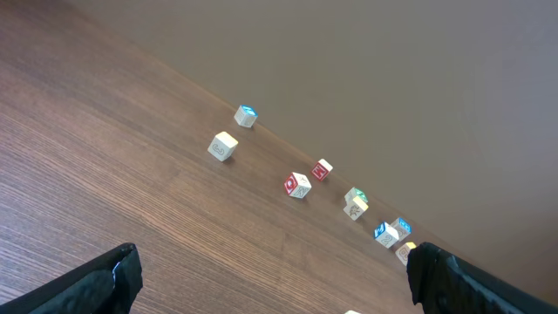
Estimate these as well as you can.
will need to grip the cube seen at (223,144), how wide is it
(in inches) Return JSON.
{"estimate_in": 1.3}
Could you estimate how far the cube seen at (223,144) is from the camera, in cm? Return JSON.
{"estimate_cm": 42.3}
